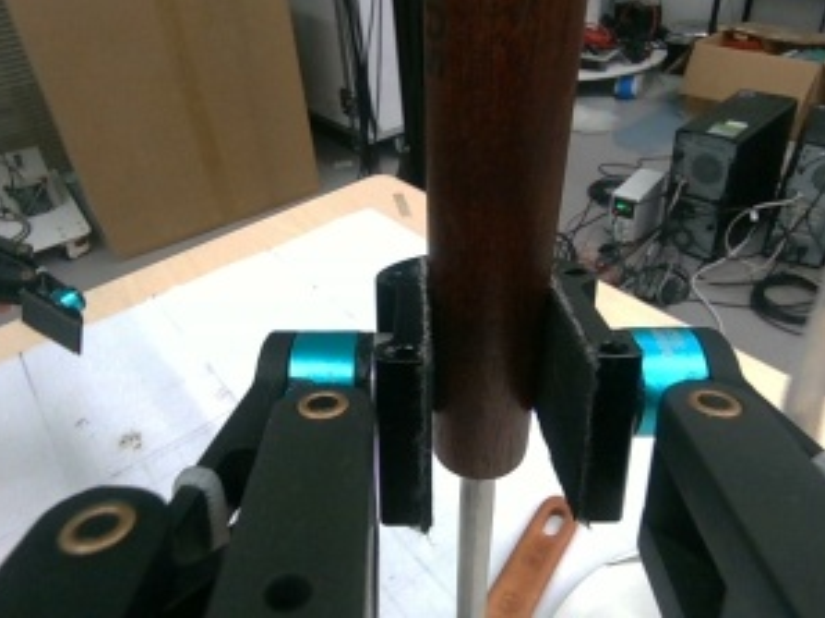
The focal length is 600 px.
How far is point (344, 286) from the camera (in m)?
0.595
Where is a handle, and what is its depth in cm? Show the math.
Position in the image: (546, 539)
Endpoints: (514, 551), (553, 572)
Span in pixels = √((553 - 514)² + (572 - 551)²) = 44 px
Physical span ≈ 2.3 cm
Distance = focal length · physical span / span in pixels = 600 · 2.3 / 44 = 31.4 cm
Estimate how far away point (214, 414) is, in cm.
46.5
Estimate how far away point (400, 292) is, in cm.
9.3
